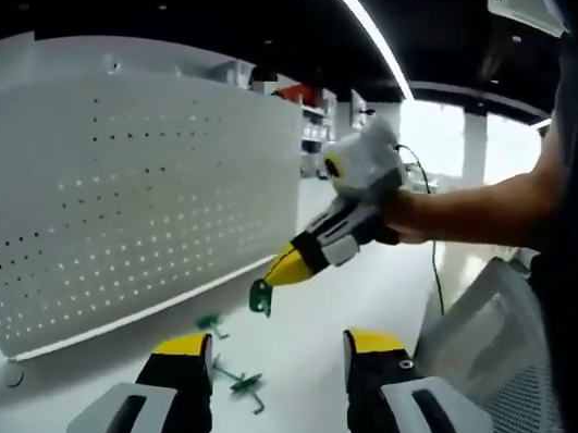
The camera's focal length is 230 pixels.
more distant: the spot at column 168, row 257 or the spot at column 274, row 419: the spot at column 168, row 257
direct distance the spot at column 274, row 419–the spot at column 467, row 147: 563 cm
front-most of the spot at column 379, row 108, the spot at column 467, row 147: the spot at column 467, row 147
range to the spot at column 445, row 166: 415 cm
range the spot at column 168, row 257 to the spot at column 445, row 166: 540 cm
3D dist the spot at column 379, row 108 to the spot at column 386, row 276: 538 cm
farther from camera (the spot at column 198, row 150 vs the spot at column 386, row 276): the spot at column 386, row 276
